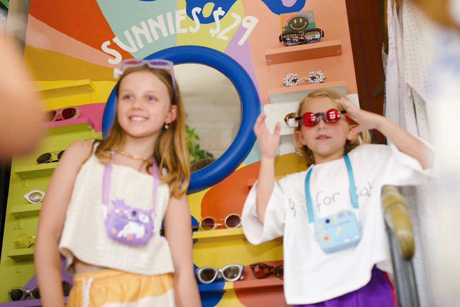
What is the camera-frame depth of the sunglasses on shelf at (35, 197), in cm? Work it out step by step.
Edges: (23, 196), (44, 196)
True size across the view ≈ 10.2 cm
Size in the image = 44 − 23 = 21 px
Focal length ≈ 430 px
Depth = focal length × true size ÷ size in the image = 430 × 10.2 ÷ 21 = 208.9 cm
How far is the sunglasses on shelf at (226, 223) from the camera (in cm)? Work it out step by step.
Edges: (198, 224), (240, 220)
True size across the view ≈ 19.5 cm
Size in the image = √((240 − 198)² + (224 − 220)²) = 42 px
Depth = focal length × true size ÷ size in the image = 430 × 19.5 ÷ 42 = 199.6 cm
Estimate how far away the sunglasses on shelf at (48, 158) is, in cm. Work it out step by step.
Edges: (36, 159), (61, 155)
True size across the view ≈ 13.3 cm
Size in the image = √((61 − 36)² + (159 − 155)²) = 25 px
Depth = focal length × true size ÷ size in the image = 430 × 13.3 ÷ 25 = 228.8 cm
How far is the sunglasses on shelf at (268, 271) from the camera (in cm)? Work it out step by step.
Edges: (250, 268), (283, 269)
True size across the view ≈ 13.9 cm
Size in the image = √((283 − 250)² + (269 − 268)²) = 33 px
Depth = focal length × true size ÷ size in the image = 430 × 13.9 ÷ 33 = 181.1 cm
